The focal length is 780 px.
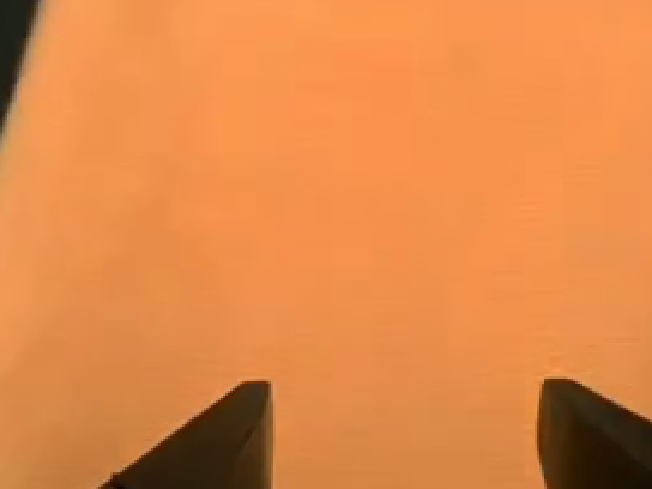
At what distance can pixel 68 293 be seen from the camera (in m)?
0.161

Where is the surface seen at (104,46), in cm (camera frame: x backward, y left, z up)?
(-18.5, 5.2, 4.6)

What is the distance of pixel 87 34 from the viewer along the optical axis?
0.610ft

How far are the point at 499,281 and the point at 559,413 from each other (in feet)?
0.244

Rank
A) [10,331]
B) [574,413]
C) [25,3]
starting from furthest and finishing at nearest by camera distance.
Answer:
[25,3], [10,331], [574,413]

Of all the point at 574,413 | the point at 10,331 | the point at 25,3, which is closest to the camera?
the point at 574,413

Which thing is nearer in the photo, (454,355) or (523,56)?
(454,355)

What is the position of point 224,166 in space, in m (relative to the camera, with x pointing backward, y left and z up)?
(-0.175, 0.023, 0.017)

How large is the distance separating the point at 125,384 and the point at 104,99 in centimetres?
6.7

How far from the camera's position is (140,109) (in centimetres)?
17.9

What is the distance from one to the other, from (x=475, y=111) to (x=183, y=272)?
78 millimetres

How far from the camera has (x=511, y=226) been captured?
174 millimetres

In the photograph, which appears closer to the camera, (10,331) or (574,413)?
(574,413)

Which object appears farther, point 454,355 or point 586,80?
point 586,80

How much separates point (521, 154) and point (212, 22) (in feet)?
0.263

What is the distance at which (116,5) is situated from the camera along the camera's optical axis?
0.622 feet

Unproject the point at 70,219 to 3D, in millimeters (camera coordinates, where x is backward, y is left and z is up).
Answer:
(-168, 55, 5)

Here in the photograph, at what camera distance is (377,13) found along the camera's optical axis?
19.4 cm

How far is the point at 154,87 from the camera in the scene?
182 millimetres

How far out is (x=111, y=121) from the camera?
0.582 ft

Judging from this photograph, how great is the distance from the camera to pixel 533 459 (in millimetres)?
155

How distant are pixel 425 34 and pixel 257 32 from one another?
0.134 feet

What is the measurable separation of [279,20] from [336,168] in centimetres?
4.2
